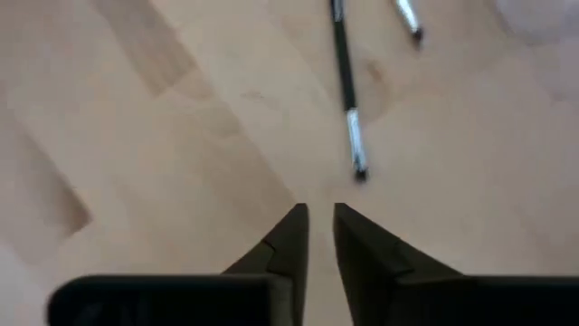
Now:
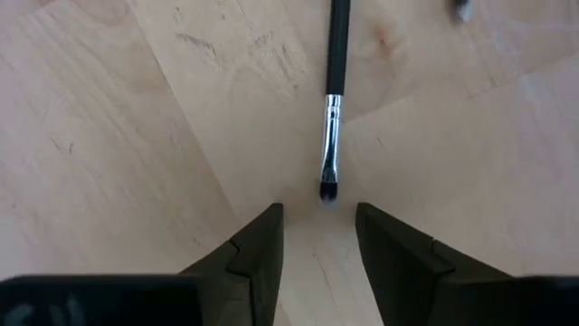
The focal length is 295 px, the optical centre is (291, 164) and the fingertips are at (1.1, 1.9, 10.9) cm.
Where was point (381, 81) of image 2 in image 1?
[380, 97]
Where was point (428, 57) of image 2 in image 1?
[407, 75]
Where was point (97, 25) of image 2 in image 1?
[194, 102]
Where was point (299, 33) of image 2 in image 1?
[322, 81]
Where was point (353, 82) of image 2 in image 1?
[362, 102]
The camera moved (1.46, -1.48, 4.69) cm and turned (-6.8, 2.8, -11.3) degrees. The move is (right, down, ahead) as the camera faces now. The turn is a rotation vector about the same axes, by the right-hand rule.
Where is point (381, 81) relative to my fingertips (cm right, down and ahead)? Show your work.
Match in image 1: (380, 97)
Lens distortion: small
With the camera's turn undone = (380, 97) rotated by (6.8, -2.8, 11.3) degrees = (382, 78)
Disparity in y = 78 - 81 = -3 px, too small to triangulate
Depth by eye: about 10.2 cm
Right of the camera = (x - centre x) * depth / focal length = (381 - 291) * 10.2 / 295 = 3.1 cm
Down from the camera = (y - centre y) * depth / focal length = (81 - 164) * 10.2 / 295 = -2.9 cm
From the fingertips = (right, down, depth) - fingertips = (3.1, -2.9, 10.2) - (1.1, 1.9, 10.9) = (2.0, -4.8, -0.7) cm
Would the fingertips close on that exact spot? no
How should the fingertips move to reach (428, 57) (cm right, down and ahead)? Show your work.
Match in image 1: (407, 75)
Lens distortion: small
With the camera's turn undone = (407, 75) rotated by (6.8, -2.8, 11.3) degrees = (414, 62)
Disparity in x = 414 - 428 = -14 px
Pixels from centre = 414 - 291 = 123 px
Depth = (focal length * move right - pixels from centre * move ahead) / disparity = (295 * 1.46 - 123 * 4.69) / (-14) = (430.7 - 576.87) / (-14) = -146.17 / (-14) = 10.4 cm
Right of the camera = (x - centre x) * depth / focal length = (428 - 291) * 10.4 / 295 = 4.8 cm
Down from the camera = (y - centre y) * depth / focal length = (57 - 164) * 10.4 / 295 = -3.8 cm
From the fingertips = (right, down, depth) - fingertips = (4.8, -3.8, 10.4) - (1.1, 1.9, 10.9) = (3.7, -5.7, -0.5) cm
Would the fingertips close on that exact spot? no
